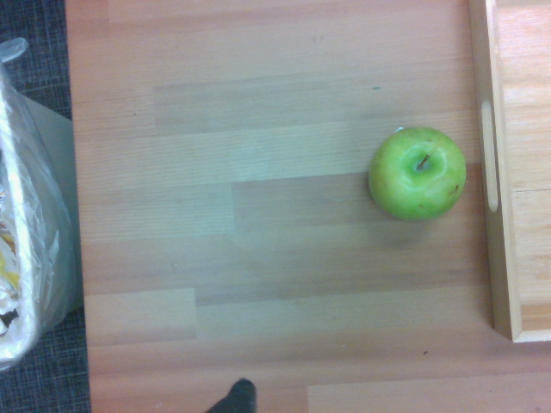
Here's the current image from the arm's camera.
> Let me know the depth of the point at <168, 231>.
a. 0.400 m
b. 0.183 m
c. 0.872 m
a
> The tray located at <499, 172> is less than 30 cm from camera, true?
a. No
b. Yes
a
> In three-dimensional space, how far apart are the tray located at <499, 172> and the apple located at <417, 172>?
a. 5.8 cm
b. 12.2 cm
a
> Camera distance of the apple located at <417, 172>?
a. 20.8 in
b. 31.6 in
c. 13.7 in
c
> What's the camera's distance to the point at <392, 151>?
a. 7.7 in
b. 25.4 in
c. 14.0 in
c
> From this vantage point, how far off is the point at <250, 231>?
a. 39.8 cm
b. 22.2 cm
a
